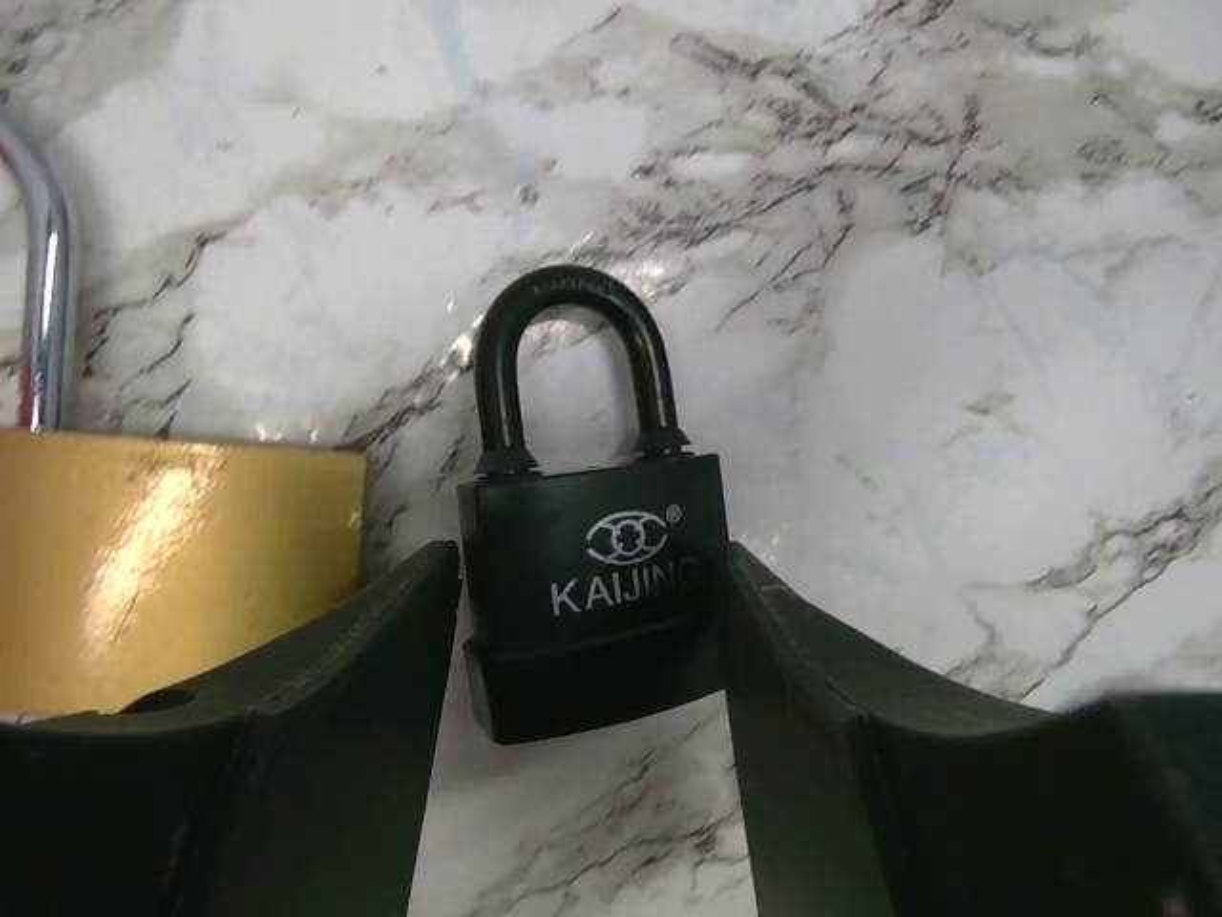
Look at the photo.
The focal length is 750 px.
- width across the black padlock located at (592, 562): 5.2 cm.
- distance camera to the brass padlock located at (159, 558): 13.1 cm.
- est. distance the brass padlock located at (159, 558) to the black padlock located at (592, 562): 7.7 cm.
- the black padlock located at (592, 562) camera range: 14.1 cm.
